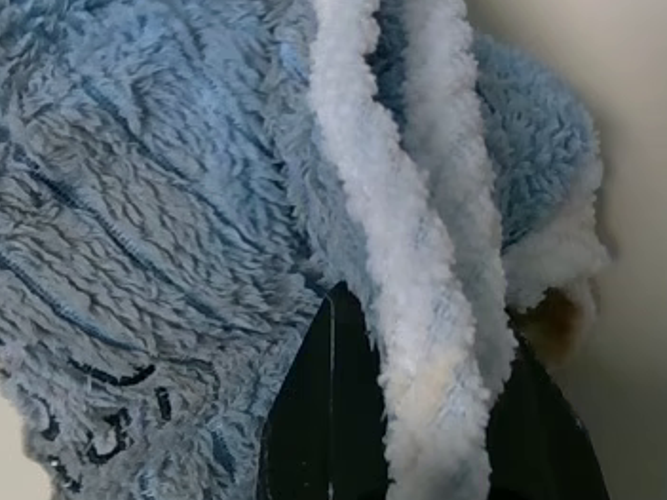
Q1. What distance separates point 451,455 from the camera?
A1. Along the camera's viewing axis, point 451,455 is 8.1 cm out.

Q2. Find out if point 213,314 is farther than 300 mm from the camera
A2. no

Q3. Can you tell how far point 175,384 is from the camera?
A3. From where the picture was taken, point 175,384 is about 13.1 cm away.

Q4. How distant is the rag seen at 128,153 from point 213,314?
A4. Taking depth into account, point 213,314 and the rag seen at 128,153 are 3.2 cm apart.

